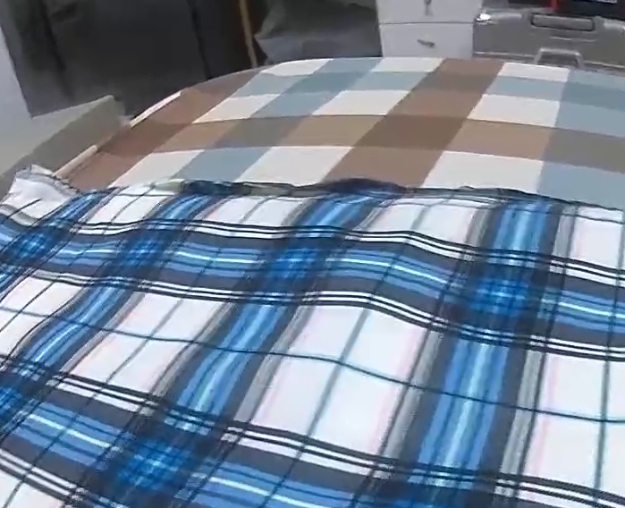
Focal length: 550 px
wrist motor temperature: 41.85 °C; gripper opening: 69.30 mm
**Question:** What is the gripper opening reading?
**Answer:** The gripper opening reads 69.30 mm.

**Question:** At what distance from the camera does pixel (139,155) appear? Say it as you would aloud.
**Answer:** Forty-four centimetres.

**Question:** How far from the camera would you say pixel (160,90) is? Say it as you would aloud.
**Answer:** Two hundred ten centimetres.

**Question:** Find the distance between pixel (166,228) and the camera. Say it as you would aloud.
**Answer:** Twenty-seven centimetres.

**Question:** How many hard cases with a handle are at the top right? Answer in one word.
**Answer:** One

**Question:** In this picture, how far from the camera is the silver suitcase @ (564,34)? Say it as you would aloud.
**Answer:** One hundred eighteen centimetres.

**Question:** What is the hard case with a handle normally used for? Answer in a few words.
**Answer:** Carrying and storing tools or equipment.

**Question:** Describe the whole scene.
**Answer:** A blue, white and black plaid cloth covers the foreground. Behind it is a surface covered in a brown, white and grey-blue checked fabric. In the background are white drawers, a grey hard case and some dark items.

